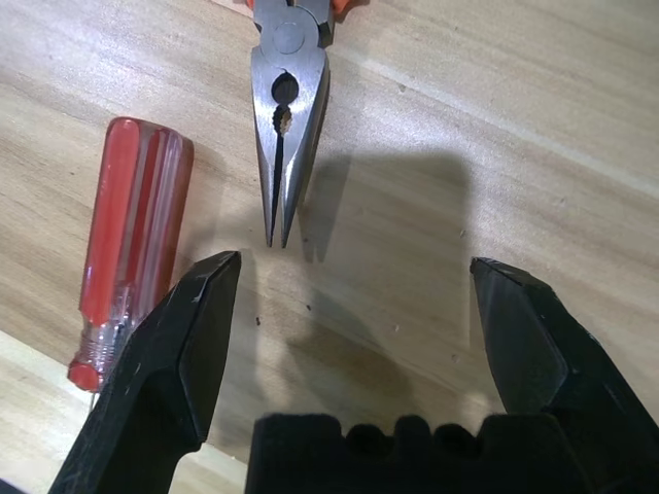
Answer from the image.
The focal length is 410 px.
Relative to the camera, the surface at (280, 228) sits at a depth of 12.9 cm.
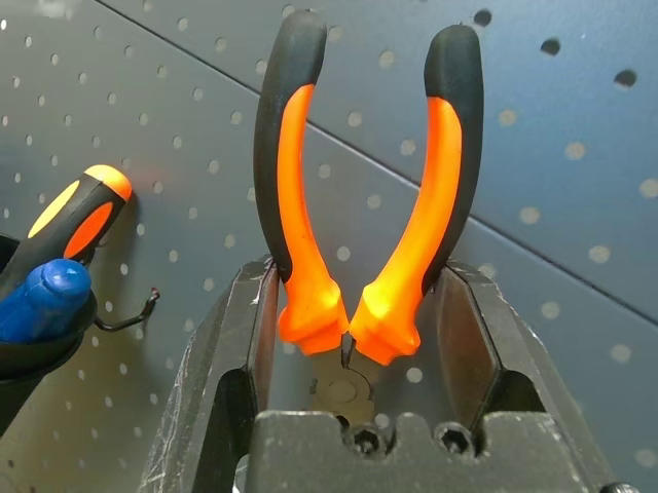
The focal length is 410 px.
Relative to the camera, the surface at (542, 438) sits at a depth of 6.6 cm.
